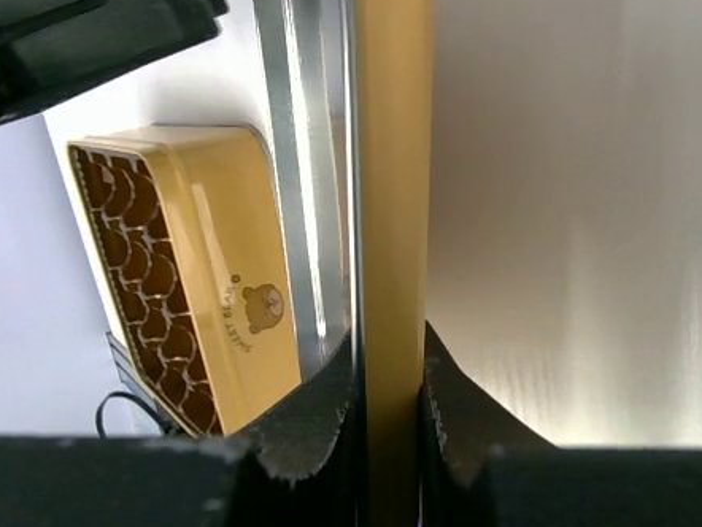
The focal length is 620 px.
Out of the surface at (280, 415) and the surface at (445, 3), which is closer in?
The surface at (280, 415)
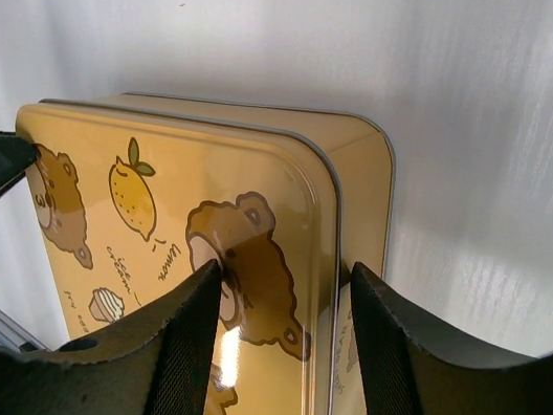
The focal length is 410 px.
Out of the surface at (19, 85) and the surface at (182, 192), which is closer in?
The surface at (182, 192)
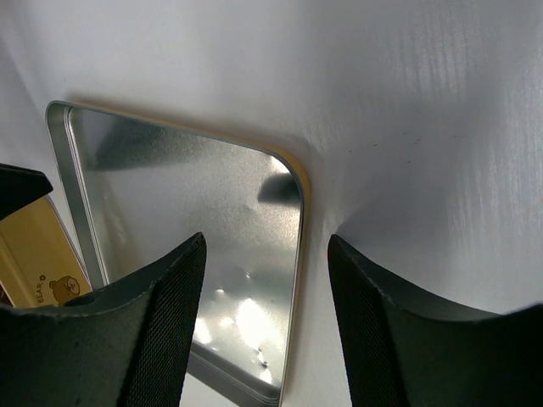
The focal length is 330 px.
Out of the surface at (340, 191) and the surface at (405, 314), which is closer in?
The surface at (405, 314)
